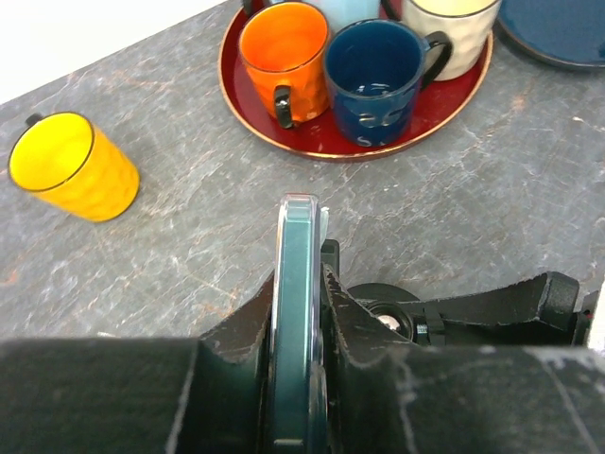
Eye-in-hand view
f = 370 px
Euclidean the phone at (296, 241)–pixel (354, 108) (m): 0.25
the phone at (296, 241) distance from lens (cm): 10
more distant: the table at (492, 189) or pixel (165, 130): pixel (165, 130)
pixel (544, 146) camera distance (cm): 36
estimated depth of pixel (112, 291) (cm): 38
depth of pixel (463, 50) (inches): 14
